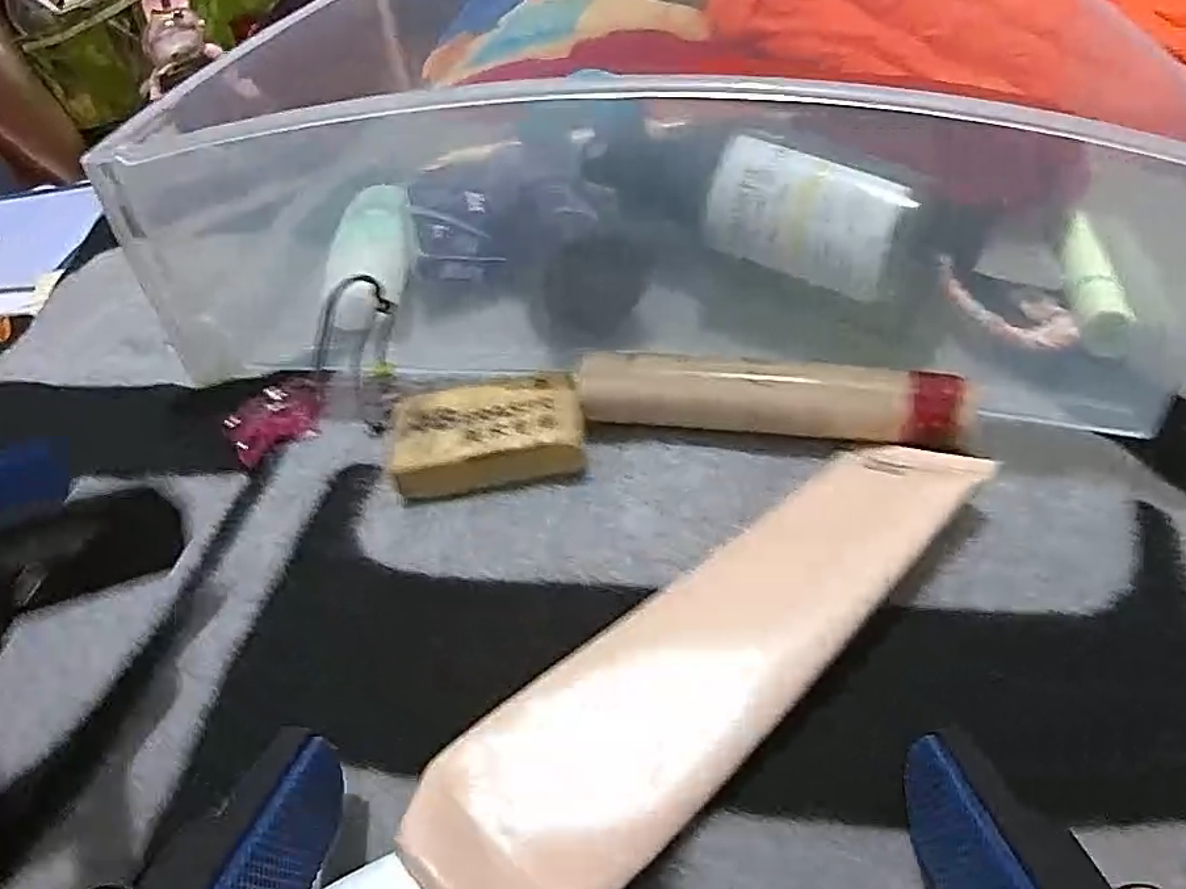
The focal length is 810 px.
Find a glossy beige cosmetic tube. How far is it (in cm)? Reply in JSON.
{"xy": [704, 684], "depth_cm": 11.7}
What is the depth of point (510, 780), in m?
0.109
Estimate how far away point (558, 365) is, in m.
0.182
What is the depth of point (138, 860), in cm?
11.7
